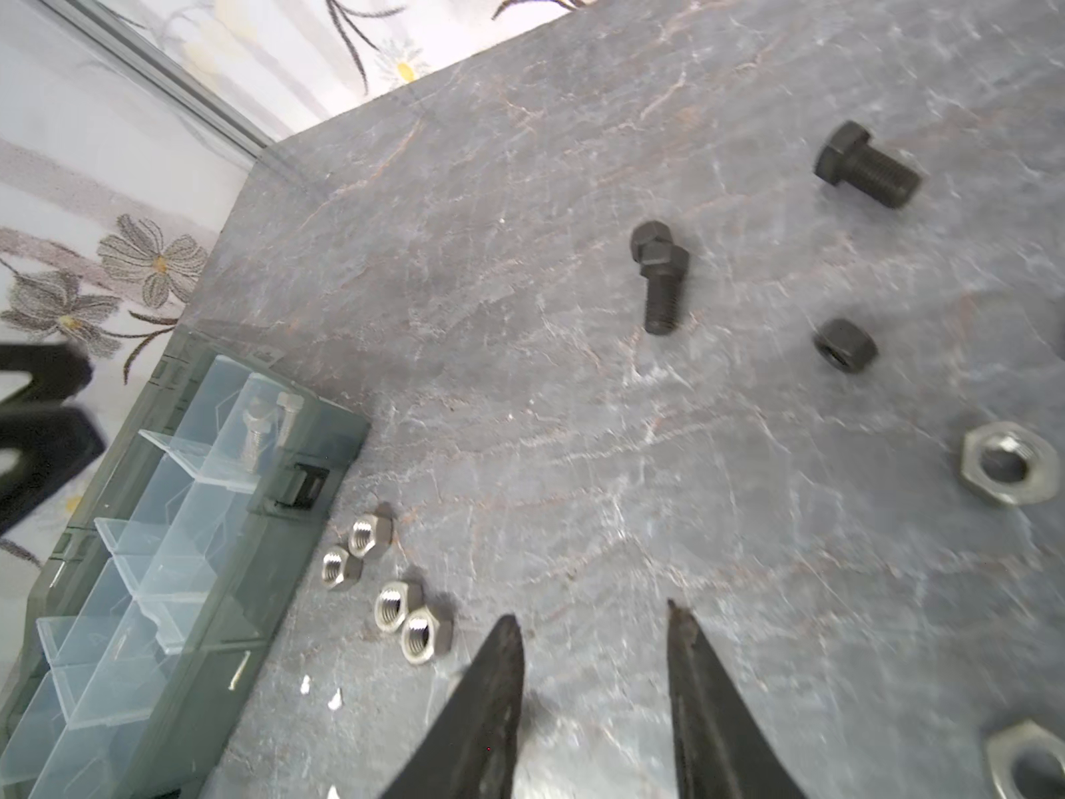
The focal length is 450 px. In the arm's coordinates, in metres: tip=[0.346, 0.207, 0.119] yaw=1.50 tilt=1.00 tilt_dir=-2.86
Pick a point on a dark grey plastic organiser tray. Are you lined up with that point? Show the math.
Dark grey plastic organiser tray: at (255, 608)
Spot straight below the gripper: (719, 626)
Gap right in the picture ≈ -0.278 m
Gap up in the picture ≈ 0.009 m
Picture right, in the arm's axes = (cos(yaw), sin(yaw)) = (cos(1.50), sin(1.50)) = (0.071, 0.997)
Picture up, in the arm's axes = (-sin(yaw), cos(yaw)) = (-0.997, 0.071)
Move = gap right × picture right + gap up × picture up = -0.278 × (0.071, 0.997) + 0.009 × (-0.997, 0.071) = (-0.029, -0.277) m
Target = tip + move = (0.346, 0.207) + (-0.029, -0.277) = (0.317, -0.070) m
Length of the move = √((-0.029)² + (-0.277)²) = 0.279 m
Lined up (within 0.02 m)? 0.279 ≥ 0.02, so no
